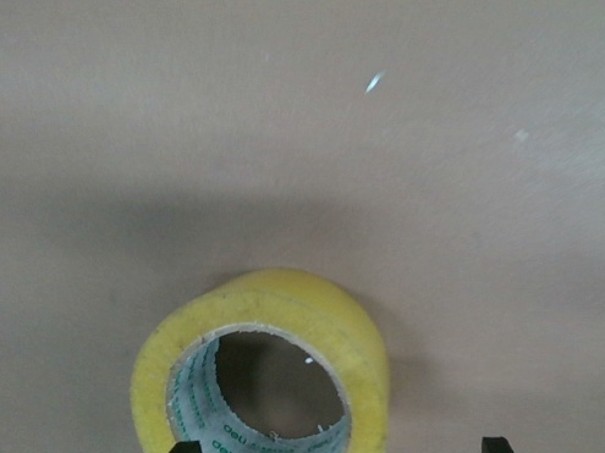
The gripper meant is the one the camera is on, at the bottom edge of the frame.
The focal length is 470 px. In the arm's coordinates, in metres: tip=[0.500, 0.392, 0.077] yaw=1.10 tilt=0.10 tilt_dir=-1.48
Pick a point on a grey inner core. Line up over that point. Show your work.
Grey inner core: at (226, 438)
Spot straight below the gripper: (351, 415)
Gap right in the picture ≈ -0.063 m
Gap up in the picture ≈ -0.026 m
Picture right, in the arm's axes = (cos(yaw), sin(yaw)) = (cos(1.10), sin(1.10)) = (0.454, 0.891)
Picture up, in the arm's axes = (-sin(yaw), cos(yaw)) = (-0.891, 0.454)
Move = gap right · picture right + gap up · picture up = -0.063 · (0.454, 0.891) + (-0.026) · (-0.891, 0.454) = (-0.005, -0.068) m
New position = tip + move = (0.500, 0.392) + (-0.005, -0.068) = (0.495, 0.324) m
Length of the move = √((-0.005)² + (-0.068)²) = 0.068 m
Lined up already (within 0.02 m)? 0.068 ≥ 0.02, so no
